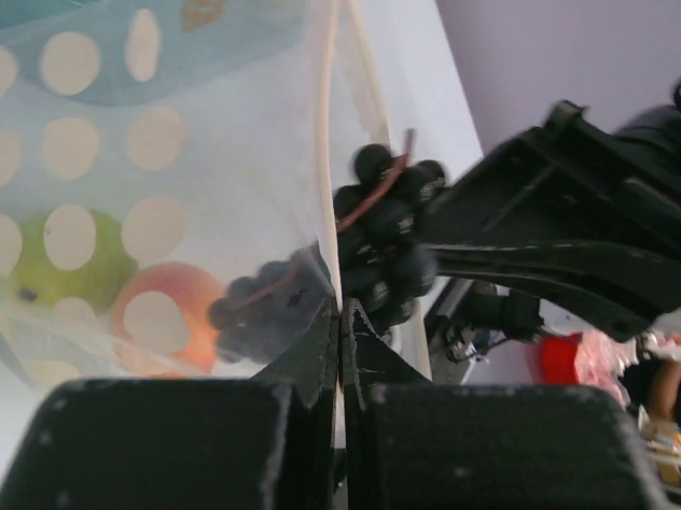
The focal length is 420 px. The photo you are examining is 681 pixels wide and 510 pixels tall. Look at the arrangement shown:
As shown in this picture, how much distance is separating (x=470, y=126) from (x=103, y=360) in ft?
2.311

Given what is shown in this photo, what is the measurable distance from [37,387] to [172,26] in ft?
0.961

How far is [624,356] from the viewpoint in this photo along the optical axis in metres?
1.192

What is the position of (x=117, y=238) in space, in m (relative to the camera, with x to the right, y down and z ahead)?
(-0.161, -0.012, 0.305)

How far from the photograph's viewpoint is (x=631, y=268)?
0.579 ft

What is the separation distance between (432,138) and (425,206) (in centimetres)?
53.3

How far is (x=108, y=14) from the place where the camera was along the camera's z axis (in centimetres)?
32.3

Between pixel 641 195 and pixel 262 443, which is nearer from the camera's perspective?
pixel 262 443

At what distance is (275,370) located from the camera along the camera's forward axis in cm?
8.5

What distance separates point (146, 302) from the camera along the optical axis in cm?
29.1

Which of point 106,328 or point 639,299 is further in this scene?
point 106,328

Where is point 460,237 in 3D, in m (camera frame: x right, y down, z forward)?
(0.051, -0.008, 0.179)

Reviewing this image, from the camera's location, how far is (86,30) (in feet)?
1.034

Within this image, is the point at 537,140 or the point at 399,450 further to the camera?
the point at 537,140

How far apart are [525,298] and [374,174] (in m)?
0.561

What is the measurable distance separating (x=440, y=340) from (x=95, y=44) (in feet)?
1.859

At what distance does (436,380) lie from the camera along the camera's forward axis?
2.122 feet

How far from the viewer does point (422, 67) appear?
66.5 cm

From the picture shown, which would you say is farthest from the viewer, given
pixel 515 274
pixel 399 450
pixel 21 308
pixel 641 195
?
pixel 21 308

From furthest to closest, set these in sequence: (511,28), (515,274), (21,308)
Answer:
1. (511,28)
2. (21,308)
3. (515,274)

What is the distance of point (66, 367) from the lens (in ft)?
0.922

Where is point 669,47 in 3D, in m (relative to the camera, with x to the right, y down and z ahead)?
(0.496, -0.313, 0.627)
